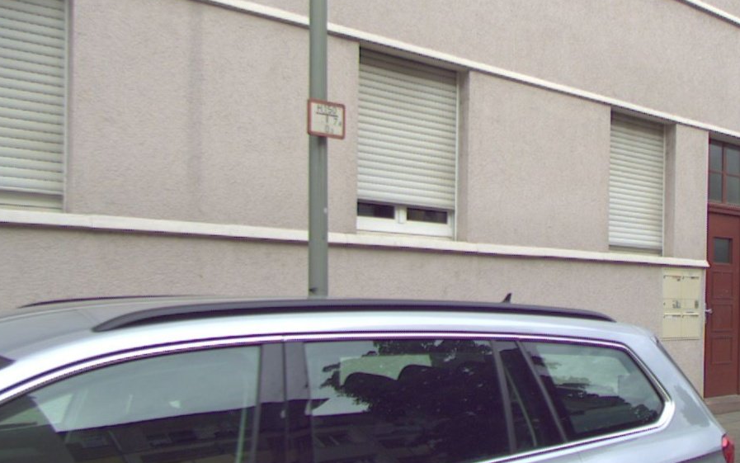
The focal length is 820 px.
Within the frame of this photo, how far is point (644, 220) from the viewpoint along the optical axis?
9165mm

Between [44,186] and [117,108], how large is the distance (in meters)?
0.68

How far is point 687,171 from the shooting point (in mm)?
9411

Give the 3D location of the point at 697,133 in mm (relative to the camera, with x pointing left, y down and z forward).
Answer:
(-3896, -1129, 9497)

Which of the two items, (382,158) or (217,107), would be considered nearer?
(217,107)

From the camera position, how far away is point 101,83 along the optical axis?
18.7 ft

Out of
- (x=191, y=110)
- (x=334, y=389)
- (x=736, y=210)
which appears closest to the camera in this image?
(x=334, y=389)

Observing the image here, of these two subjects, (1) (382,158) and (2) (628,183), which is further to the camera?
(2) (628,183)

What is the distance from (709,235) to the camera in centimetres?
983

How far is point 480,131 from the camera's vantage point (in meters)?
7.55

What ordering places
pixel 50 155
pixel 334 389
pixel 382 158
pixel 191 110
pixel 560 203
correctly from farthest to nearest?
pixel 560 203, pixel 382 158, pixel 191 110, pixel 50 155, pixel 334 389

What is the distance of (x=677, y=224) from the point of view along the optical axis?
9.28 meters

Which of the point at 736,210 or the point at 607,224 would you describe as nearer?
the point at 607,224

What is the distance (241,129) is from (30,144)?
55.0 inches

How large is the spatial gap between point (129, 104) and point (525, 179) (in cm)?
377

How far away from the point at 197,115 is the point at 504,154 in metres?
3.01

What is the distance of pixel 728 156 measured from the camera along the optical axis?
10.2 m

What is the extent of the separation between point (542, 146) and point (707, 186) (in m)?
4.40

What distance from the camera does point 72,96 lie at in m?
5.64

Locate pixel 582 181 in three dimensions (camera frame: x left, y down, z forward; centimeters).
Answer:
(-219, -50, 832)

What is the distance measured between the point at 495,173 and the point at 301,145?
6.79 feet

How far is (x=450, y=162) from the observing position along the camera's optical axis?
758 cm

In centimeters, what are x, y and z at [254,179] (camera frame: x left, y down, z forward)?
(84, -36, 629)
